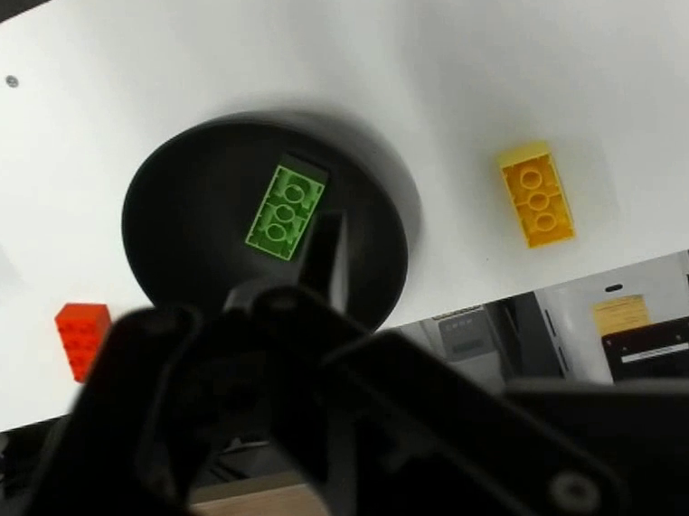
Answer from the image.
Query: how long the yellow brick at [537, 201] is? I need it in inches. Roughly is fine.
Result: 3 in
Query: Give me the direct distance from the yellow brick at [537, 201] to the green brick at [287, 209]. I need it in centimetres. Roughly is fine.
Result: 16 cm
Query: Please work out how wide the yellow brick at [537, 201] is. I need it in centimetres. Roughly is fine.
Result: 3 cm
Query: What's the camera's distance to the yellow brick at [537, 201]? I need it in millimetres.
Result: 424 mm
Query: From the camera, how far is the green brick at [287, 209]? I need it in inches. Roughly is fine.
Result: 17 in
